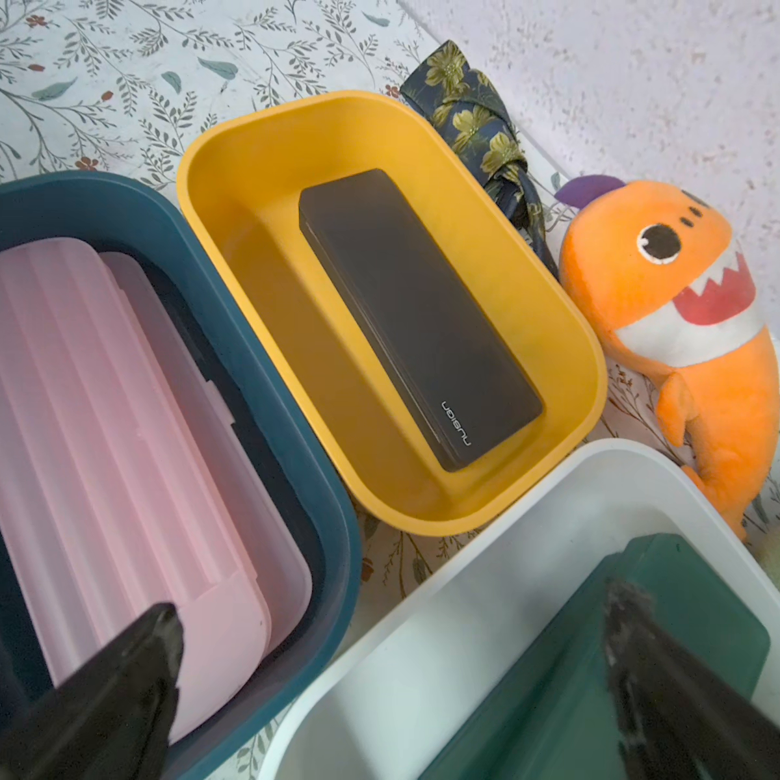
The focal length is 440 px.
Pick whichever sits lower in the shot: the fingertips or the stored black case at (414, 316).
The fingertips.
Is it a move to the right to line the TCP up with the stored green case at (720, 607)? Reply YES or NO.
YES.
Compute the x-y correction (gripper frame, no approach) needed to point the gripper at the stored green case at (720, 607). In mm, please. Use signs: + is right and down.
162, 103
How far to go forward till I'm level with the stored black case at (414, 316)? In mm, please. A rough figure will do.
197
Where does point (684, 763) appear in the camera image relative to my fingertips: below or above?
Below.
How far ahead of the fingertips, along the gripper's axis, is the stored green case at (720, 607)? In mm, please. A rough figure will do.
87
